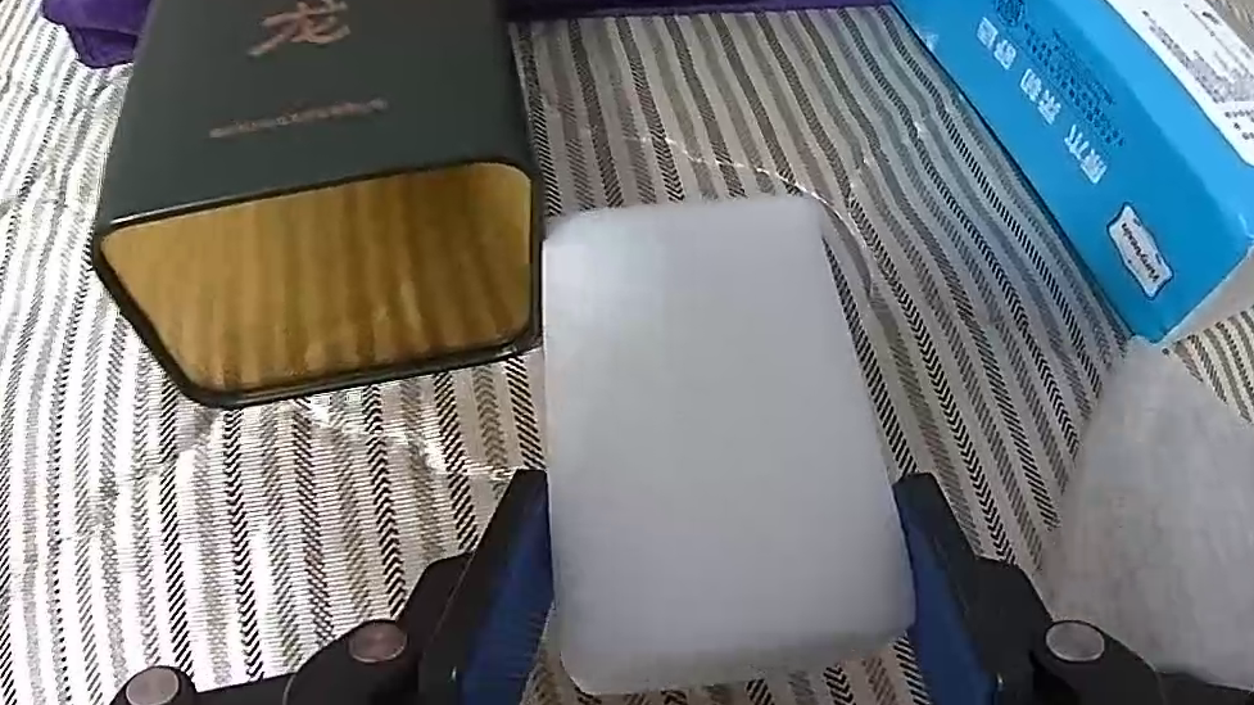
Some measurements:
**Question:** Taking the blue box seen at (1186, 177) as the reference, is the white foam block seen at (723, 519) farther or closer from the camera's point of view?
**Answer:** closer

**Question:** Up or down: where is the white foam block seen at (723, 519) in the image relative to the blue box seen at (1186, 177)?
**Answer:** down

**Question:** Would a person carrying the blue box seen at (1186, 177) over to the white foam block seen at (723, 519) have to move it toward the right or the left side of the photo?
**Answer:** left

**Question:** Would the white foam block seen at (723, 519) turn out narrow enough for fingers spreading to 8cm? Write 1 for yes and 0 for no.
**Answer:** 1

